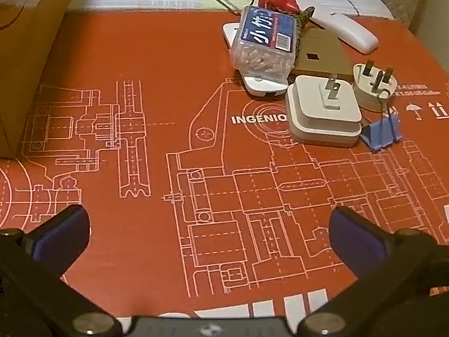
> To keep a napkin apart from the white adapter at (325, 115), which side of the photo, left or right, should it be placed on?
left
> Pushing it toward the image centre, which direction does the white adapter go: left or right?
left
